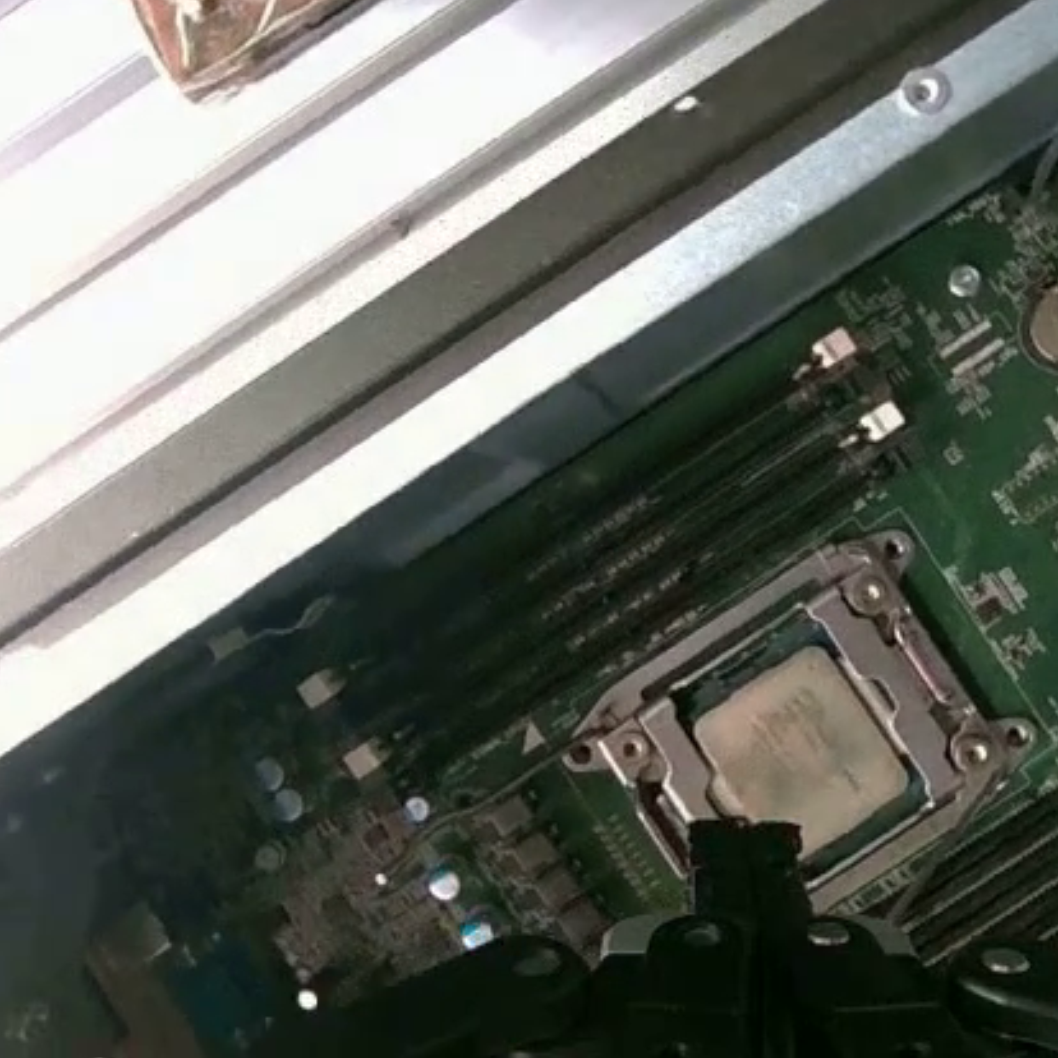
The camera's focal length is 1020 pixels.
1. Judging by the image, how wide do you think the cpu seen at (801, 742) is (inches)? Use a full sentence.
The width of the cpu seen at (801, 742) is 1.6 in.
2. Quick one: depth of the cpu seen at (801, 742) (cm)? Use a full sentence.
In camera coordinates, the cpu seen at (801, 742) has a depth of 24.6 cm.
